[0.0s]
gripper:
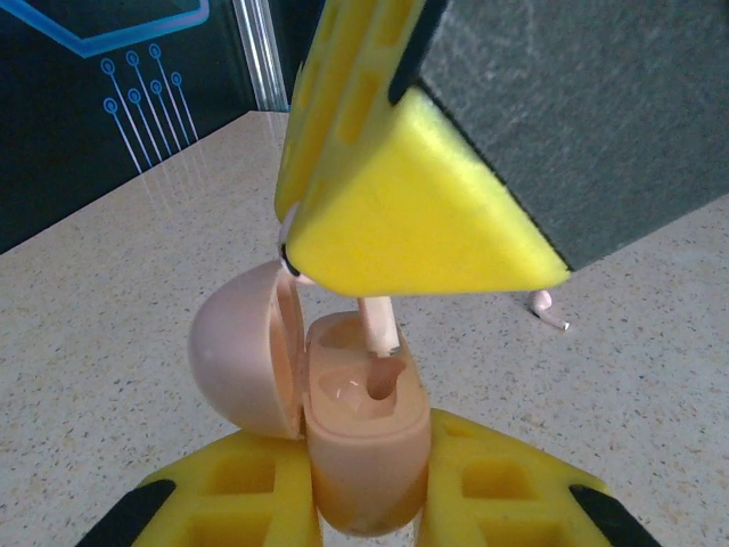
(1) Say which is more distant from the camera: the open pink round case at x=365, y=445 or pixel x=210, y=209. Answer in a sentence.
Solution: Measured from the camera, the farther of the open pink round case at x=365, y=445 and pixel x=210, y=209 is pixel x=210, y=209.
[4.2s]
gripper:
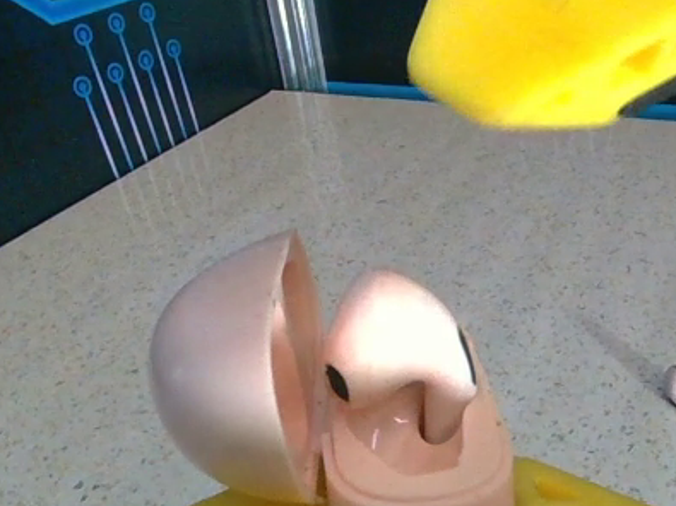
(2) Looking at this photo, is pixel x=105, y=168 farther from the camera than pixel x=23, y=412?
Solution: Yes.
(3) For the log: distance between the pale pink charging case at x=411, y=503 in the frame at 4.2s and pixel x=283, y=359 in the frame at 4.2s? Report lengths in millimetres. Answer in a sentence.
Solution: The Euclidean distance from the pale pink charging case at x=411, y=503 in the frame at 4.2s to pixel x=283, y=359 in the frame at 4.2s measures 19 mm.
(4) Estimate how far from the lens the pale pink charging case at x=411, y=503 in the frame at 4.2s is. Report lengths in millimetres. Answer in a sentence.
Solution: The estimated depth of the pale pink charging case at x=411, y=503 in the frame at 4.2s from the camera is 62 mm.
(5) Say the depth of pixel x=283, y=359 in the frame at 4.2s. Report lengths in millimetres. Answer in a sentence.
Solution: The depth of pixel x=283, y=359 in the frame at 4.2s is 67 mm.
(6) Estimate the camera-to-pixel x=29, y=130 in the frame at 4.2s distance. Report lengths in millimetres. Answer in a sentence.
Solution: The range from the camera to pixel x=29, y=130 in the frame at 4.2s is 560 mm.
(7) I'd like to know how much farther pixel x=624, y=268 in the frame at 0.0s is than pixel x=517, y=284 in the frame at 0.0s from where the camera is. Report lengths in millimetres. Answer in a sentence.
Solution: Subtracting the depth of pixel x=517, y=284 in the frame at 0.0s from that of pixel x=624, y=268 in the frame at 0.0s gives 266 mm.
